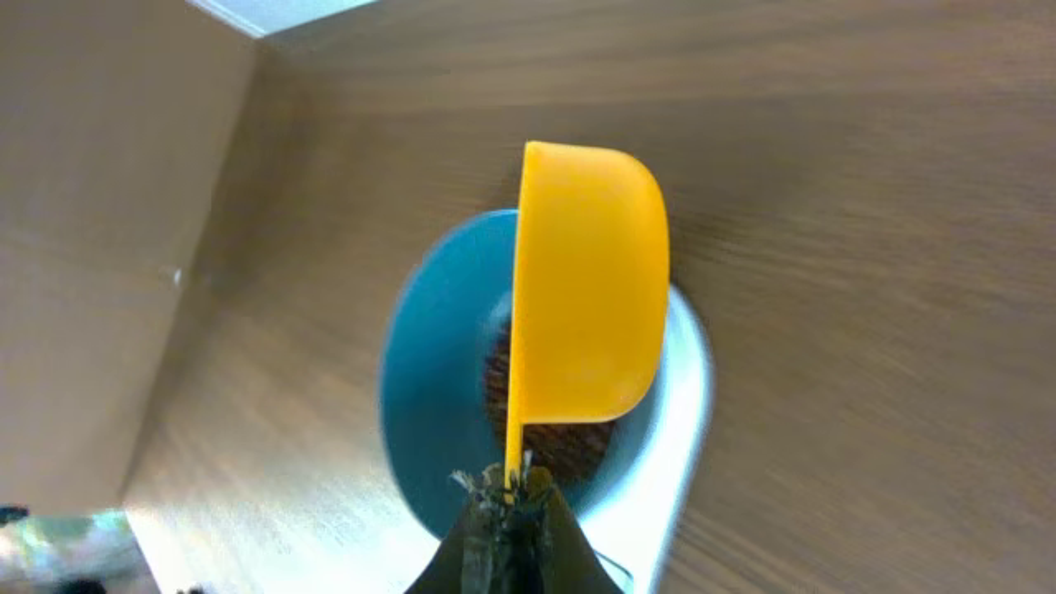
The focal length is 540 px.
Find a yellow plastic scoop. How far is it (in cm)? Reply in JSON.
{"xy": [591, 220], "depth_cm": 10.4}
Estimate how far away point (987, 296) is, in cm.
22.7
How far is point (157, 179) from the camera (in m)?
0.830
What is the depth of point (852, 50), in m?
0.283
